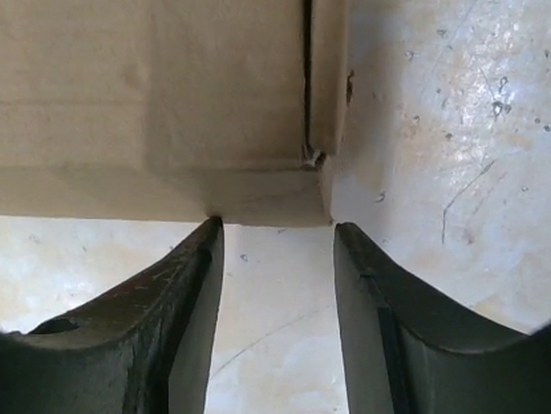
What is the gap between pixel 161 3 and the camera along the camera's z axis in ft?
0.263

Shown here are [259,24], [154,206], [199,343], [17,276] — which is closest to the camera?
[259,24]

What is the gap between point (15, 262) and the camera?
0.194 meters

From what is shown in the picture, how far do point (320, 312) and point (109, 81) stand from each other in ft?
0.392

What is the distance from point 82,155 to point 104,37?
0.022 meters

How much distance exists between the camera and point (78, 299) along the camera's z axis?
0.197m

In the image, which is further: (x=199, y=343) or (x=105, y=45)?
(x=199, y=343)

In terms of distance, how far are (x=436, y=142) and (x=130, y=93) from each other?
0.095 metres

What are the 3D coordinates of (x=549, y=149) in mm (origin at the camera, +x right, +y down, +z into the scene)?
(78, -16, 145)

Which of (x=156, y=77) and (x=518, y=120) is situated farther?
(x=518, y=120)

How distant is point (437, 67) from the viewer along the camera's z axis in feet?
0.460

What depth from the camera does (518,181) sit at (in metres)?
0.151

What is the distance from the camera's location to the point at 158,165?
0.305 ft

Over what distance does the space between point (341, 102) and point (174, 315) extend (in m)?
0.046

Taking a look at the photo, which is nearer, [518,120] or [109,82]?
[109,82]

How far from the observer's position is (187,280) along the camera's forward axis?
0.103 metres

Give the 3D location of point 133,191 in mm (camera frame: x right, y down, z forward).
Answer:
(-32, -4, 118)

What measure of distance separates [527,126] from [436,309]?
83 millimetres

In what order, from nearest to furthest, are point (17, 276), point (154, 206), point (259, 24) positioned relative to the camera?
point (259, 24)
point (154, 206)
point (17, 276)

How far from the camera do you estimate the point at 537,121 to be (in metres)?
0.142

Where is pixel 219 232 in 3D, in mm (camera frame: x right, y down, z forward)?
(-15, 7, 145)

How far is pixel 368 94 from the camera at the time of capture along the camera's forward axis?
147mm

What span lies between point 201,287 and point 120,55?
5.3 centimetres
